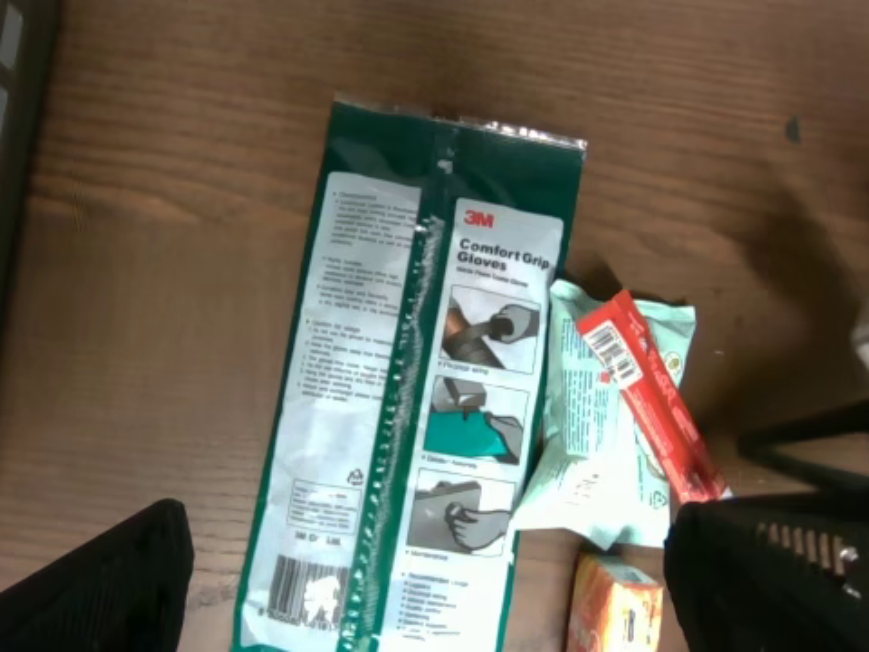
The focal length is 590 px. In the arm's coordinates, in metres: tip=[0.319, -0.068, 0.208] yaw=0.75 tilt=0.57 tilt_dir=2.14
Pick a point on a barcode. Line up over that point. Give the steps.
Barcode: at (308, 585)
Going straight down, the gripper lands at: (376, 435)
Error right in the picture ≈ -0.031 m
Error up in the picture ≈ -0.071 m
Picture right, in the arm's axes = (cos(yaw), sin(yaw)) = (cos(0.75), sin(0.75)) = (0.732, 0.682)
Picture up, in the arm's axes = (-sin(yaw), cos(yaw)) = (-0.682, 0.732)
Move = error right * picture right + error up * picture up = -0.031 * (0.732, 0.682) + (-0.071) * (-0.682, 0.732) = (0.026, -0.073) m
Goal = tip + move = (0.319, -0.068) + (0.026, -0.073) = (0.345, -0.141) m
Length of the move = sqrt(0.026^2 + (-0.073)^2) = 0.077 m
Already lined up (within 0.02 m)? 0.077 >= 0.02, so no
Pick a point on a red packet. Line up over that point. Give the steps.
Red packet: at (614, 332)
Going straight down, the gripper lands at: (376, 435)
Error right in the picture ≈ 0.112 m
Error up in the picture ≈ 0.051 m
Picture right, in the arm's axes = (cos(yaw), sin(yaw)) = (cos(0.75), sin(0.75)) = (0.732, 0.682)
Picture up, in the arm's axes = (-sin(yaw), cos(yaw)) = (-0.682, 0.732)
Move = error right * picture right + error up * picture up = 0.112 * (0.732, 0.682) + 0.051 * (-0.682, 0.732) = (0.047, 0.114) m
Goal = tip + move = (0.319, -0.068) + (0.047, 0.114) = (0.366, 0.046) m
Length of the move = sqrt(0.047^2 + 0.114^2) = 0.123 m
Already lined up (within 0.02 m)? 0.123 >= 0.02, so no
